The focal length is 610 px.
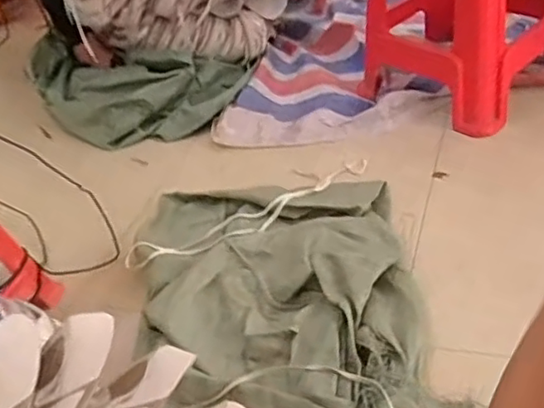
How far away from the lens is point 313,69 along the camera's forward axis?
5.598 ft

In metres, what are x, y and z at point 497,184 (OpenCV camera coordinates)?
(0.468, -0.042, 1.224)

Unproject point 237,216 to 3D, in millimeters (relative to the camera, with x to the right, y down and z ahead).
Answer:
(-65, 26, 1234)

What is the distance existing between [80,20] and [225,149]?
1.763 feet

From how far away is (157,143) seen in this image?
154.6 cm

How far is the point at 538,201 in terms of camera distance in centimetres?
118.1

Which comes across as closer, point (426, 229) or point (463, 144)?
point (426, 229)

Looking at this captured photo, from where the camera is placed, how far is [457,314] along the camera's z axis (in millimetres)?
971

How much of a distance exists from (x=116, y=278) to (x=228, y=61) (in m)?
0.811

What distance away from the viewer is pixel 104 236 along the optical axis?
1371mm

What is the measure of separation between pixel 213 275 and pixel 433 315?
38.1 centimetres

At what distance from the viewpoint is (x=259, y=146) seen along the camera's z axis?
1.458m

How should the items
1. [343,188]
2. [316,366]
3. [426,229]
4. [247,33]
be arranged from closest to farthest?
[316,366]
[426,229]
[343,188]
[247,33]

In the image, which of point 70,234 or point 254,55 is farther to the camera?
point 254,55

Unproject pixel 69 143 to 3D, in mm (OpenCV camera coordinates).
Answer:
(-498, -149, 1631)

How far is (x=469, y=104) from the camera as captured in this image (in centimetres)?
136.6

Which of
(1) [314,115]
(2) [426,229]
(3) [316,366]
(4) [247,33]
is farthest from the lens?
(4) [247,33]

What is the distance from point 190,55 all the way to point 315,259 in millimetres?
893

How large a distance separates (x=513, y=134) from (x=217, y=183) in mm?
690

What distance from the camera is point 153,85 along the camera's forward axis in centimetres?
163.6

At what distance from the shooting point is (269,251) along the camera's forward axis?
3.564ft

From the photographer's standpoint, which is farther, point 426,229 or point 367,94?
point 367,94

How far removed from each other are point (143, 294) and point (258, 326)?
0.852 feet
